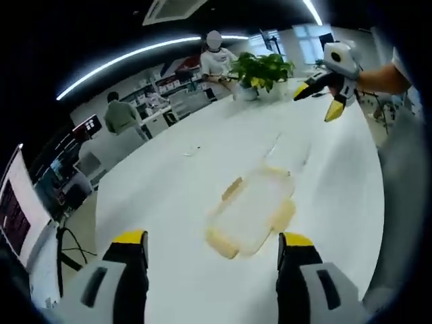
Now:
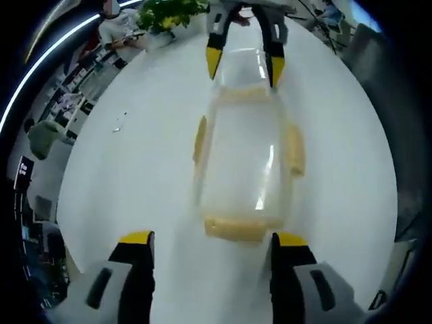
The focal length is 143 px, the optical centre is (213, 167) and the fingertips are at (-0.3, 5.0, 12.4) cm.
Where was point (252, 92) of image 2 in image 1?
[279, 171]
